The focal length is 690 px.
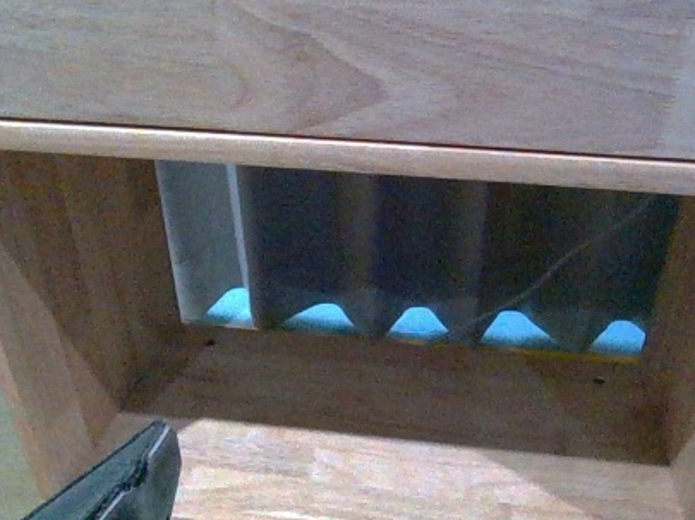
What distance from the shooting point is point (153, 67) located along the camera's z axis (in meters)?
0.399

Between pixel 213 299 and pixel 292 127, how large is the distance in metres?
0.545

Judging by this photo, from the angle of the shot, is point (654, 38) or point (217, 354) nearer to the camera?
point (654, 38)

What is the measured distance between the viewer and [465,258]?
0.813 meters

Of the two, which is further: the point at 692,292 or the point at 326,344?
the point at 326,344

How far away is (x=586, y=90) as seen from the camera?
1.176 feet

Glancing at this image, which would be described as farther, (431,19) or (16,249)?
(16,249)

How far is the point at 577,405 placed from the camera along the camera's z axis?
2.295 ft

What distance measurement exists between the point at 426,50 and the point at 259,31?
89 millimetres

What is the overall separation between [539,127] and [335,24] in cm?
12.1

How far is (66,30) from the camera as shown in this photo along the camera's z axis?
400 mm

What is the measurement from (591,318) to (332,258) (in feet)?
1.072

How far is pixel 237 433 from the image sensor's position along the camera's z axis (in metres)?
0.670

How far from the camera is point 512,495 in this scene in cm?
58.8

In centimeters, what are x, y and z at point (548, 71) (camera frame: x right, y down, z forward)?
(10.6, -9.9, 36.1)

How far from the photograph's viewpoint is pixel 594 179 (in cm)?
35.6

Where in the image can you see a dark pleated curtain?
(405, 247)

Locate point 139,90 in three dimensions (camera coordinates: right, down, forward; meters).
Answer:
(-0.118, -0.097, 0.407)
